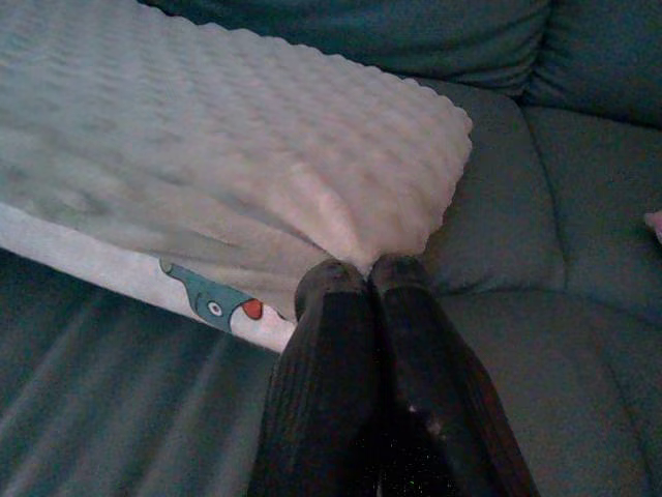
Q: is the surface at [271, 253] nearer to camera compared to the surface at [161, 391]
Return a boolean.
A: true
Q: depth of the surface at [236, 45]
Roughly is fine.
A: about 0.30 m
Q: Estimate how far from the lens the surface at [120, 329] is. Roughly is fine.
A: about 0.18 m
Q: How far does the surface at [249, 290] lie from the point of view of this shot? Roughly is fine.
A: about 0.12 m
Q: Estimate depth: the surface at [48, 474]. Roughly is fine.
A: about 0.14 m
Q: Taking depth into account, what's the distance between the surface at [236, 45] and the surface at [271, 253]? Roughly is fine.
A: about 0.24 m
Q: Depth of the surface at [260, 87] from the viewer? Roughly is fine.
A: about 0.23 m
